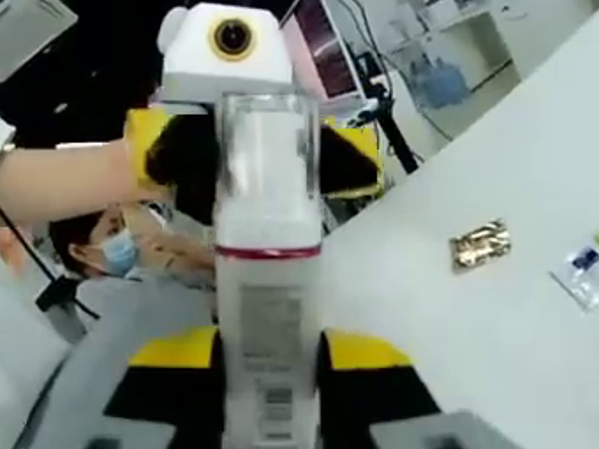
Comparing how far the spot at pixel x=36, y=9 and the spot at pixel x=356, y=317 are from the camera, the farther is the spot at pixel x=36, y=9.
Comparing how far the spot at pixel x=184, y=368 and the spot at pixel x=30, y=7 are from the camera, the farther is the spot at pixel x=30, y=7.
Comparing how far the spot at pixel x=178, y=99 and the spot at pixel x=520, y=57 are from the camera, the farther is the spot at pixel x=520, y=57.
